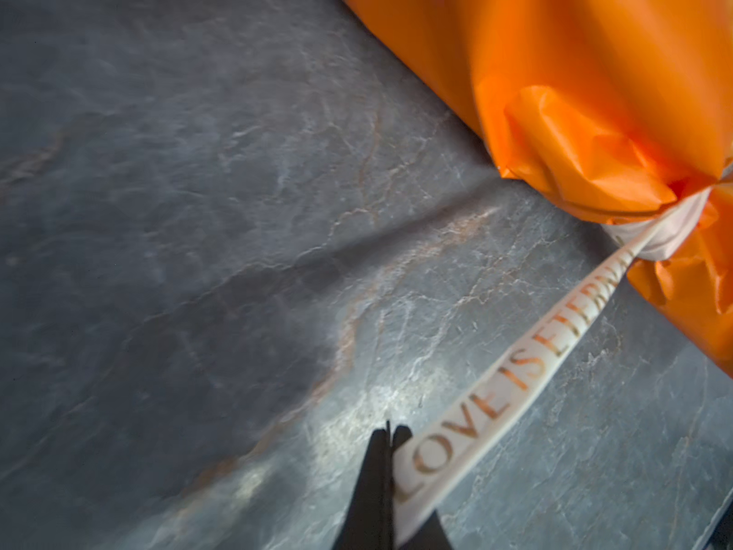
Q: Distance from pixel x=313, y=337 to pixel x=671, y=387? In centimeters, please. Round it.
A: That's roughly 28 centimeters.
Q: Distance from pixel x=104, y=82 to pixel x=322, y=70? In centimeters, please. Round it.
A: That's roughly 7 centimeters.
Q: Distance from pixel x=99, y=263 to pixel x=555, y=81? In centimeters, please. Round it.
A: That's roughly 16 centimeters.
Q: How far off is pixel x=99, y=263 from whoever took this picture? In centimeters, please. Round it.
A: The camera is 10 centimeters from pixel x=99, y=263.
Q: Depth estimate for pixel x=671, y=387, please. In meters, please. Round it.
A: Depth: 0.22 meters.
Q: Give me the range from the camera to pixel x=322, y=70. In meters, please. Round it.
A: About 0.12 meters.
